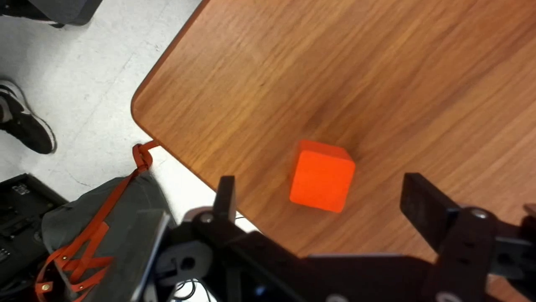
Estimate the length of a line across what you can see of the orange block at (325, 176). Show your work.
Real span ≈ 2.9 cm
Edges: (294, 170), (350, 182)
Span in pixels = √((350 − 294)² + (182 − 170)²) = 57 px
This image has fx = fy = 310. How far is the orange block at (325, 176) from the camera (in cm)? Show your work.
Distance from the camera = focal length × real span / span in pixels = 310 × 2.9 / 57 = 15.8 cm
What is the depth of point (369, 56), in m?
0.170
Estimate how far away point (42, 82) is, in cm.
95.3
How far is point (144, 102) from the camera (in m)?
0.189
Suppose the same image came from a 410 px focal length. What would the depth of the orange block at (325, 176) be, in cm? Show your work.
Distance from the camera = focal length × real span / span in pixels = 410 × 2.9 / 57 = 20.9 cm
